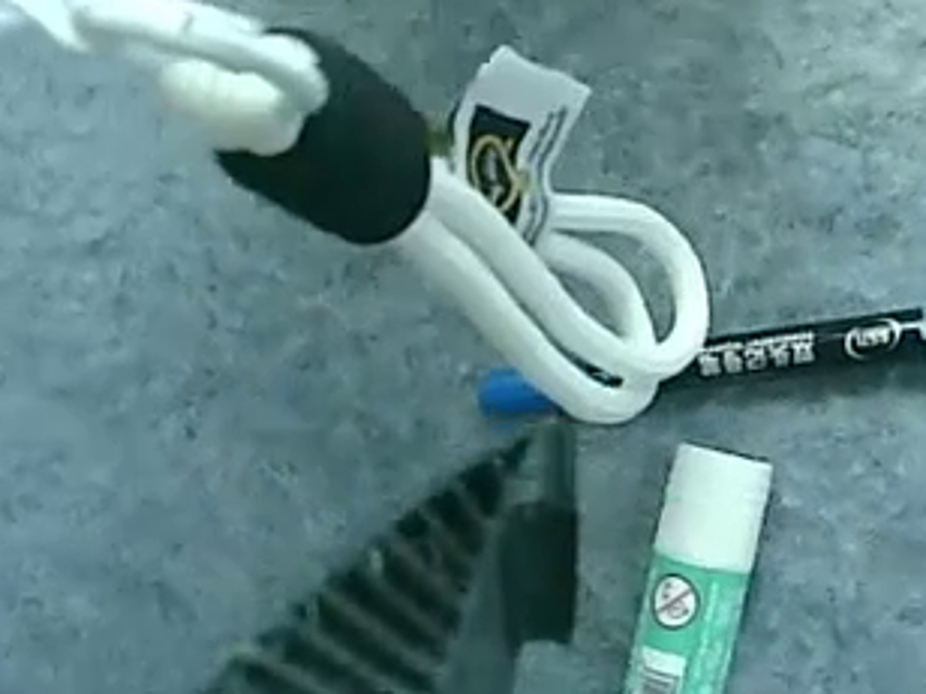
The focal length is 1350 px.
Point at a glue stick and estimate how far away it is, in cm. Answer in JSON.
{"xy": [674, 674], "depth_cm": 25.8}
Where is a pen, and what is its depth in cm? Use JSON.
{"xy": [882, 334], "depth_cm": 26.8}
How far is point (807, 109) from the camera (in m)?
0.291
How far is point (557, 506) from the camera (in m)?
0.119
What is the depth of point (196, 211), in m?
0.320
